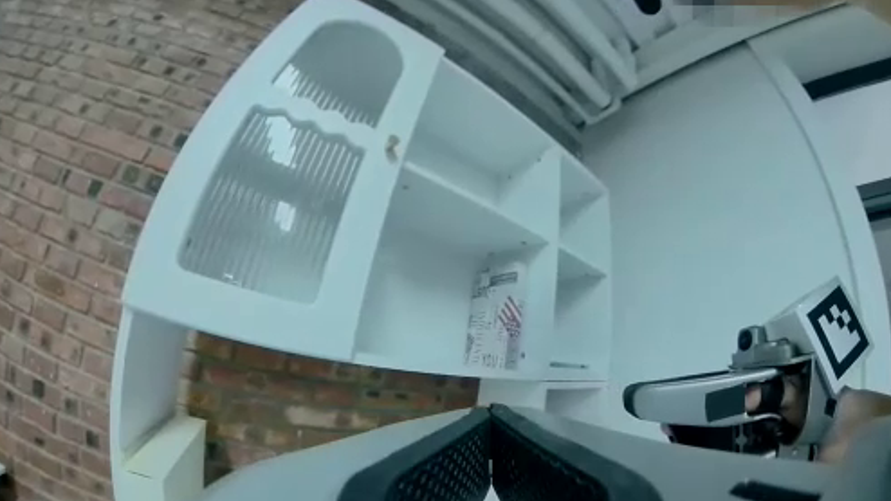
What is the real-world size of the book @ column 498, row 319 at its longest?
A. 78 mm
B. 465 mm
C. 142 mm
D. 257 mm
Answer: D
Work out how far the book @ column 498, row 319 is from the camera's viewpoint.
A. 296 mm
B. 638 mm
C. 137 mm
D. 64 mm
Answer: B
